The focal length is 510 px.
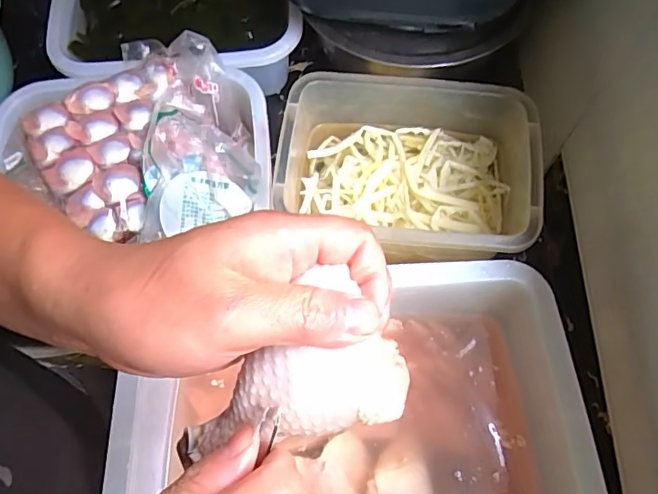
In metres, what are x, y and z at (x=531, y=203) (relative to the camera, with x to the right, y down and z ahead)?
(0.187, -0.040, 0.470)

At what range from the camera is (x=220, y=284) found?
184mm

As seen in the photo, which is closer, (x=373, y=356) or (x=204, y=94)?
(x=373, y=356)

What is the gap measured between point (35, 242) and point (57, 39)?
51.9cm

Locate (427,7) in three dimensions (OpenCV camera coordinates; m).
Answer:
(0.091, -0.223, 0.473)

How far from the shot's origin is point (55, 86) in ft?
1.950

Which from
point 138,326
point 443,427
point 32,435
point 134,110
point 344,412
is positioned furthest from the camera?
point 134,110

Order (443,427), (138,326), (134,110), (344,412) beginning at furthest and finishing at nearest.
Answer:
(134,110) → (443,427) → (344,412) → (138,326)

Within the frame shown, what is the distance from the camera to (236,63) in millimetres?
590

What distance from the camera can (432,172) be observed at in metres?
0.556

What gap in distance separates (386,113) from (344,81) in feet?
0.222

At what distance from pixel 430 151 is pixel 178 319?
435 mm

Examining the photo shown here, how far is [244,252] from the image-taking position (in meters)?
0.191

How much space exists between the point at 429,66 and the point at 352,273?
0.382m

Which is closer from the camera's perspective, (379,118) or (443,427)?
(443,427)

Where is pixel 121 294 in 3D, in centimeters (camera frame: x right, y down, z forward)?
(-7.5, 1.7, 18.5)

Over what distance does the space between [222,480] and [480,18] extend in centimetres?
45.4

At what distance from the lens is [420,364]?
0.526 m

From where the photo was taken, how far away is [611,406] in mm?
462

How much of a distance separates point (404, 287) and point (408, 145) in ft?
0.626

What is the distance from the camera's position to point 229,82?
1.901ft

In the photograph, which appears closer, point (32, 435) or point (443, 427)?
point (32, 435)

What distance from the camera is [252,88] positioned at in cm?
57.9
